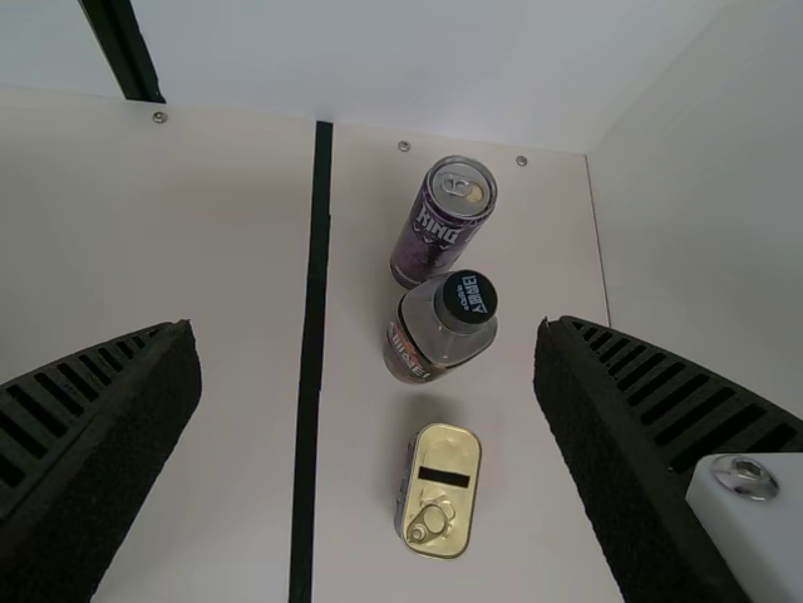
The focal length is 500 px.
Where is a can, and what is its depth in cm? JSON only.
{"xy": [444, 221], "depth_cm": 36.6}
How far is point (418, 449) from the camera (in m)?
0.40
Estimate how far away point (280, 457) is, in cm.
42.1
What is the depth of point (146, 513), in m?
0.39
